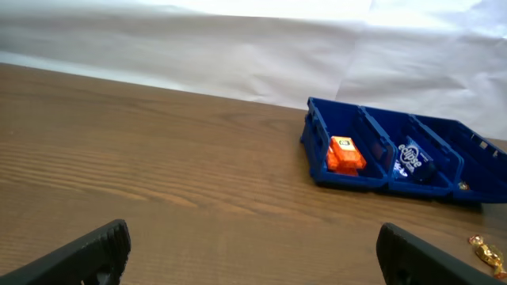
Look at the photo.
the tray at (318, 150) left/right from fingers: right by 90 mm
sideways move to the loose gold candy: right by 283 mm
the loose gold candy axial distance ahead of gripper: 170 mm
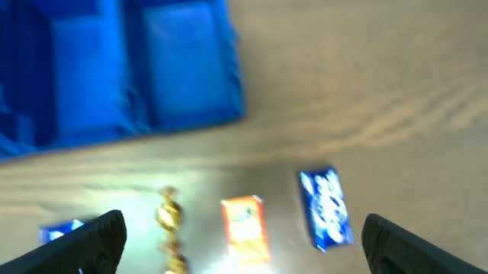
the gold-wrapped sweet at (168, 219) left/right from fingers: left by 77 mm
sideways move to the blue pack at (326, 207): right by 80 mm
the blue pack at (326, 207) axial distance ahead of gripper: 124 mm
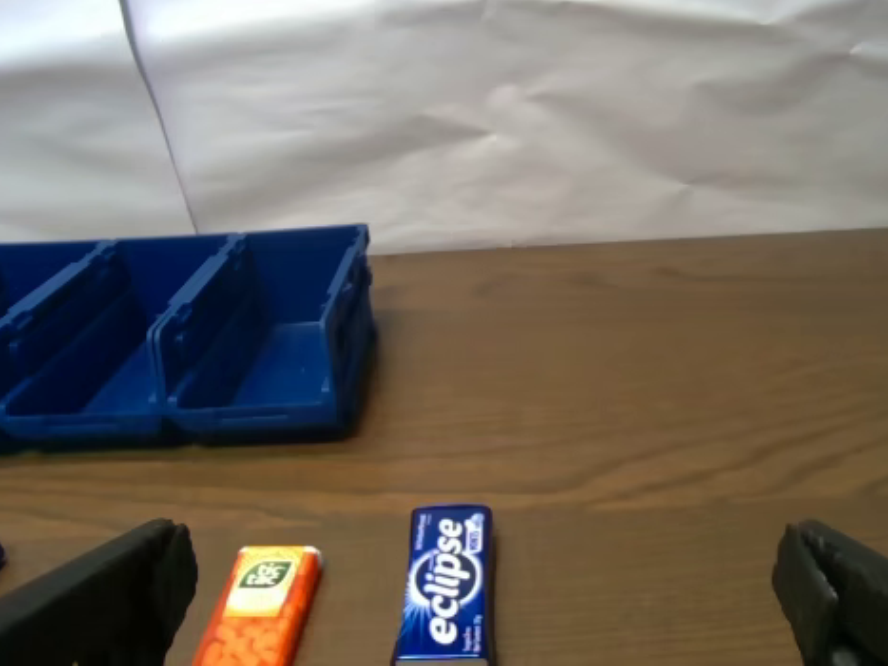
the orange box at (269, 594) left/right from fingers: left by 99 mm
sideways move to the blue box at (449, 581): left by 21 mm
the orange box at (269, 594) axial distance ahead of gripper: 107 mm
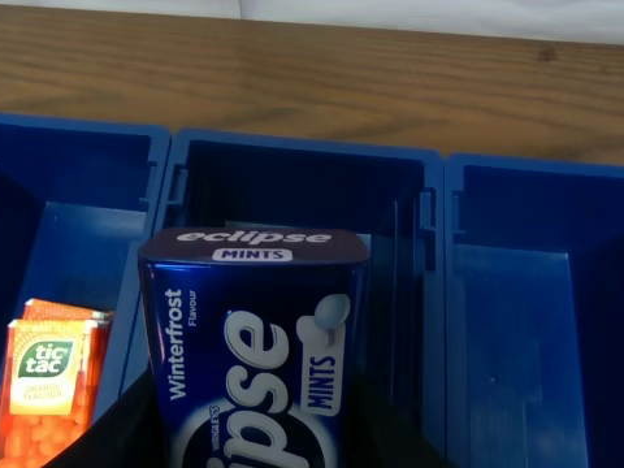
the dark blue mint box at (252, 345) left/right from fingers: left by 3 mm
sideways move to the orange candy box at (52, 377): left by 87 mm
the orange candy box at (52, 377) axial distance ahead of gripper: 46 mm
